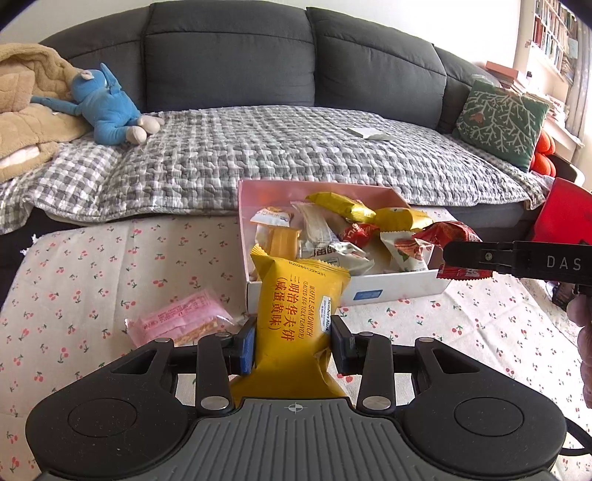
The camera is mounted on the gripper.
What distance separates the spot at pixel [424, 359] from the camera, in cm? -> 7.9 cm
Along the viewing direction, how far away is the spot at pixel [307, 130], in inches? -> 22.3 in
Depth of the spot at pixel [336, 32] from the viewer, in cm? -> 74.0 cm
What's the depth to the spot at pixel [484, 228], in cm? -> 65.2 cm
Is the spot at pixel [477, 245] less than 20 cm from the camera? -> Yes
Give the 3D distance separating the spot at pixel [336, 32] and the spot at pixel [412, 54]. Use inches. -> 13.2 in
